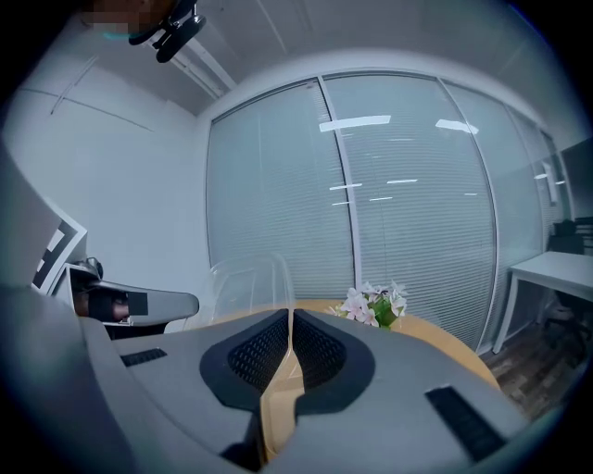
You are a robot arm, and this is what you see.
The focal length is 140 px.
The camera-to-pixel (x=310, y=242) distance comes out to 78.2 centimeters.
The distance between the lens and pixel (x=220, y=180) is 94.9 centimeters.
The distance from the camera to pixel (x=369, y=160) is 67.1 centimeters.
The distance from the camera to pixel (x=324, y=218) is 75.7 centimeters.
